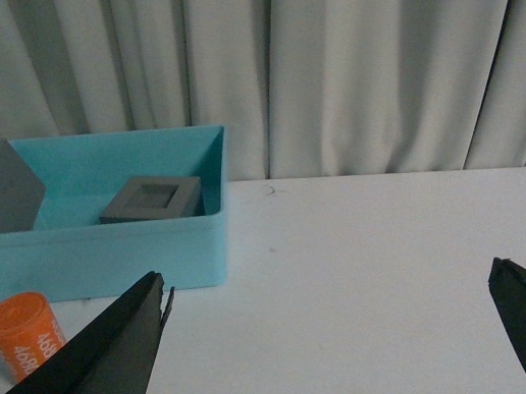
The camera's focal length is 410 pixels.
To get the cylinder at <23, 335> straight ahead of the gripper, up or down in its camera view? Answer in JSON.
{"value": "down"}
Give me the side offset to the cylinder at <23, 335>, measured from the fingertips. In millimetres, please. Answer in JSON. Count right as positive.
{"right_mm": -205}
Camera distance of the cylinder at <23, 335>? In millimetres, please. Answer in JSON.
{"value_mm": 312}
